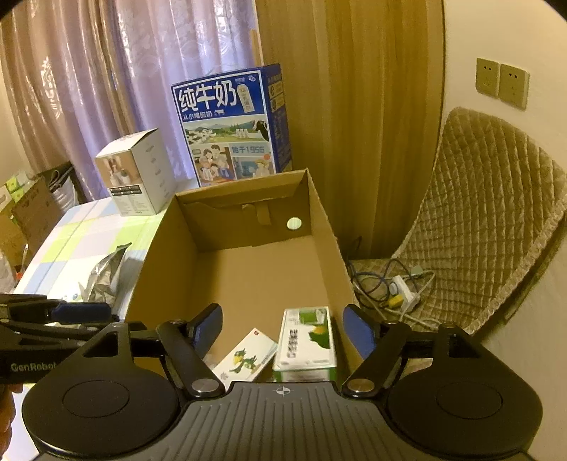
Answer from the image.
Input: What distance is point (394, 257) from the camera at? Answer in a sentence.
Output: The distance between the lens and point (394, 257) is 84.6 centimeters.
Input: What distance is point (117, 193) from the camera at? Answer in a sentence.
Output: The distance between the lens and point (117, 193) is 55.7 centimeters.
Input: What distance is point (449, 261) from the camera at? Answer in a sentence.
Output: The distance between the lens and point (449, 261) is 59.7 centimeters.
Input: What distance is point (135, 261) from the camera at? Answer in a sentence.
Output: The distance between the lens and point (135, 261) is 47.3 centimeters.
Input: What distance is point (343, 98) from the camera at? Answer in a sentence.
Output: The distance between the lens and point (343, 98) is 58.7 centimeters.
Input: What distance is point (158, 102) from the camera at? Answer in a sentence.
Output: The distance between the lens and point (158, 102) is 122.2 centimeters.
